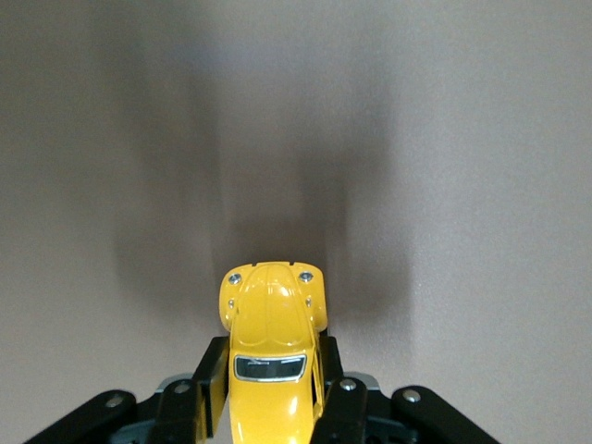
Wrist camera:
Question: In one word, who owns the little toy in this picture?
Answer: Unknown

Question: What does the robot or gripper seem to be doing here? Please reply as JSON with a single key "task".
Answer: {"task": "holding a toy car between the gripper's fingers"}

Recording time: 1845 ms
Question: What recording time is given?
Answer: 1845 ms

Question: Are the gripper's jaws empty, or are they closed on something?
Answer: Closed on something

Question: which of the point at (107,384) and the car at (273,310) does the camera see from farther away
Answer: the point at (107,384)

